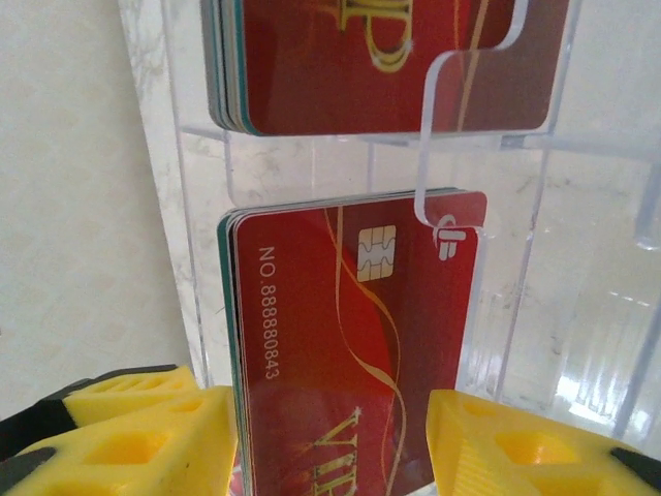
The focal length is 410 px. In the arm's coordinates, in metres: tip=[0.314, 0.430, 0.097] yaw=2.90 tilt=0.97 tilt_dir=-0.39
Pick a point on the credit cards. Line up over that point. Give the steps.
Credit cards: pixel (351, 341)
Going straight down, the gripper lands at: (332, 408)
Offset right in the picture ≈ 0.003 m
Offset up in the picture ≈ 0.017 m
Picture right, in the arm's axes = (cos(yaw), sin(yaw)) = (cos(2.90), sin(2.90)) = (-0.971, 0.239)
Picture up, in the arm's axes = (-sin(yaw), cos(yaw)) = (-0.239, -0.971)
Move = offset right · picture right + offset up · picture up = 0.003 · (-0.971, 0.239) + 0.017 · (-0.239, -0.971) = (-0.007, -0.016) m
New position = tip + move = (0.314, 0.430) + (-0.007, -0.016) = (0.307, 0.414) m
Distance to move = √((-0.007)² + (-0.016)²) = 0.017 m
Lined up before moving (within 0.02 m)? 0.017 < 0.02, so yes
